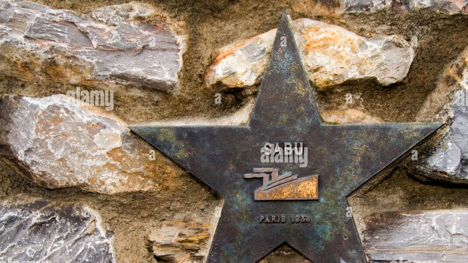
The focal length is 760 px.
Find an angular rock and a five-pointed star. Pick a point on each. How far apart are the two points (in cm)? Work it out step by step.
Angular rock: at (317, 57), depth ≈ 111.4 cm
Five-pointed star: at (323, 161), depth ≈ 109.4 cm
Difference across the image ≈ 15.3 cm
Depth difference = 111.4 - 109.4 = 2.0 cm
Distance = √(difference across the image² + depth difference²) = √(15.3² + 2.0²) = 15.4 cm
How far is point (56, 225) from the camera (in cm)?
113.8
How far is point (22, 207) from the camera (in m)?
1.145
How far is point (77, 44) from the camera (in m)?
1.119
